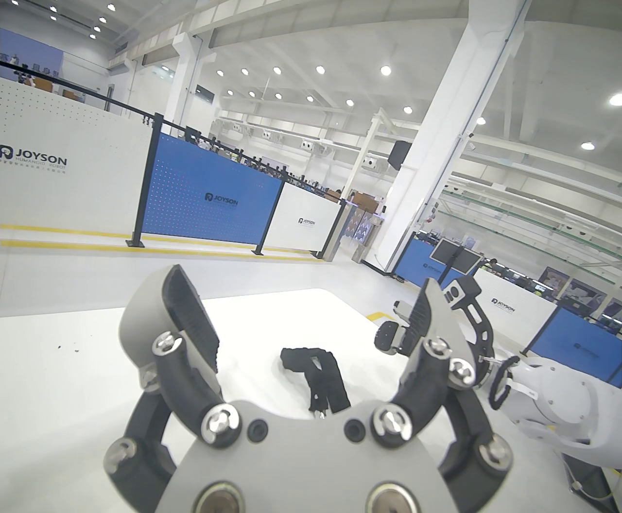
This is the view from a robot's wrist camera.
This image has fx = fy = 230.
Looking through the camera, the point at (460,52) is about 12.1 feet away.
In this image, the point at (428,55) is behind the point at (57,324) by roughly 15.9 feet.
The point at (101,146) and the point at (57,324) are 6.9 feet apart.
The image puts the point at (101,146) at a depth of 5.5 feet.
